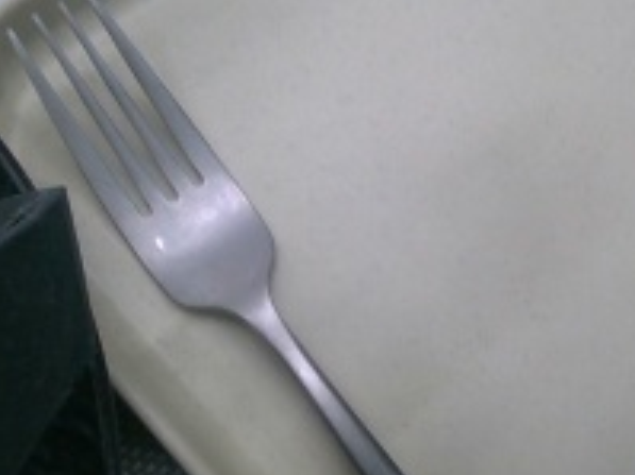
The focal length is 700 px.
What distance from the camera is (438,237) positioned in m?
0.144

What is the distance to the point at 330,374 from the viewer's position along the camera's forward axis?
13.4 cm

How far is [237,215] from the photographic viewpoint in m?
0.142

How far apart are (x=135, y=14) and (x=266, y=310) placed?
7.1 centimetres

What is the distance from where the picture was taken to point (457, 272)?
0.142 metres

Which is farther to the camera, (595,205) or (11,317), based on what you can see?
(595,205)

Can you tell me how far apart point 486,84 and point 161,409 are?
0.098 metres

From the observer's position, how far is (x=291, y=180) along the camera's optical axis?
14.6 centimetres

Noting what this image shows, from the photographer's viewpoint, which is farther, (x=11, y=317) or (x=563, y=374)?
(x=563, y=374)

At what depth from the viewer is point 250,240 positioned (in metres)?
0.140

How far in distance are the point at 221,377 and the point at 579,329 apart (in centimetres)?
7.3

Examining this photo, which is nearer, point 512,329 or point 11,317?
point 11,317

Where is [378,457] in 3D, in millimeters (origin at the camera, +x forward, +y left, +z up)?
(126, -11, -41)

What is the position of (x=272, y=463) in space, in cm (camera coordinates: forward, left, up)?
(12.6, 0.8, -4.2)

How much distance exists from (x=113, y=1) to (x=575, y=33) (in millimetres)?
104

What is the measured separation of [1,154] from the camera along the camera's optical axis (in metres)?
0.122

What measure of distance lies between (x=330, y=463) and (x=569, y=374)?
0.169 feet

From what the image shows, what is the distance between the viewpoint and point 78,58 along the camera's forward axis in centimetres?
15.1

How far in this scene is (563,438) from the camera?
0.132m

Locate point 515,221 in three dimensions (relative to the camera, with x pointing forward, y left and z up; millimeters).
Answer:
(146, -43, 3)
